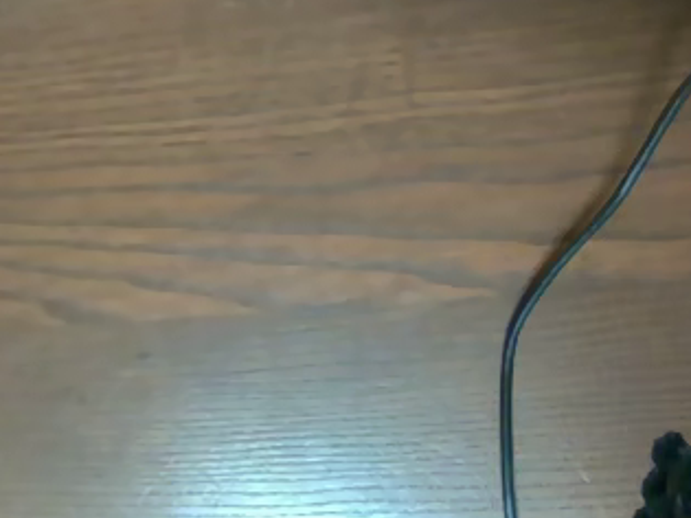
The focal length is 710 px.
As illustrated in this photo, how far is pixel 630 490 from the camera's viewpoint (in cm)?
31.0

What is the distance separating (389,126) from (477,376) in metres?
0.115

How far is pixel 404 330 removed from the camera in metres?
0.317

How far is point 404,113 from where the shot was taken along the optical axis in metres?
0.316

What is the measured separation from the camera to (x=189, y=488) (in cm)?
32.5

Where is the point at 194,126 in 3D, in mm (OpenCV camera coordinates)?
(-70, -61, 323)

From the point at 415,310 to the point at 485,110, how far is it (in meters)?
0.091

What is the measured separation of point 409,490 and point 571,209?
0.459 ft

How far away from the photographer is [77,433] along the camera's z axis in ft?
1.078

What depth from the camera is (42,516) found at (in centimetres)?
33.0

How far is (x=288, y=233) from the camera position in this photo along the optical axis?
1.051 ft

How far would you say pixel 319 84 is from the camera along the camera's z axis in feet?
1.047

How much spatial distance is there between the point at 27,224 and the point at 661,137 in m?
0.286

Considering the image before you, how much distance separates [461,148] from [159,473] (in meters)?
0.202

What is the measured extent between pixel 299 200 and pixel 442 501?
14.6cm

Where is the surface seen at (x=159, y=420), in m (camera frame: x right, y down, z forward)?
(-0.088, 0.075, 0.326)

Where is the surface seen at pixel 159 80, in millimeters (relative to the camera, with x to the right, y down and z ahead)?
(-87, -83, 325)

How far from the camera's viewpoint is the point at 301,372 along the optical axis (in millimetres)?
320
